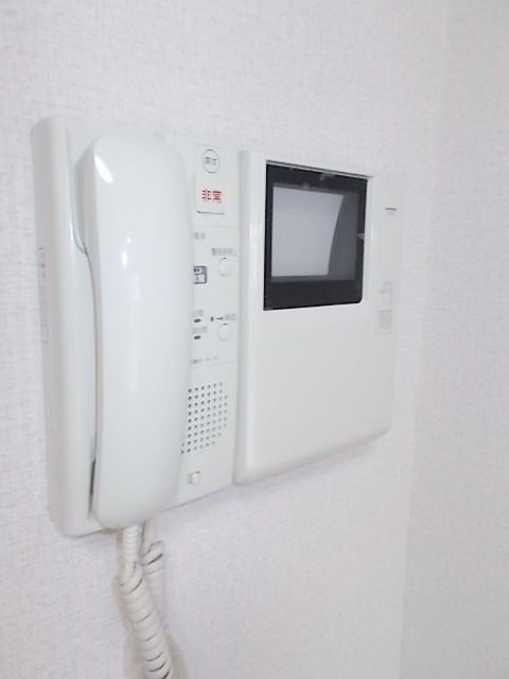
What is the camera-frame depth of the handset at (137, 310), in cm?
30.5
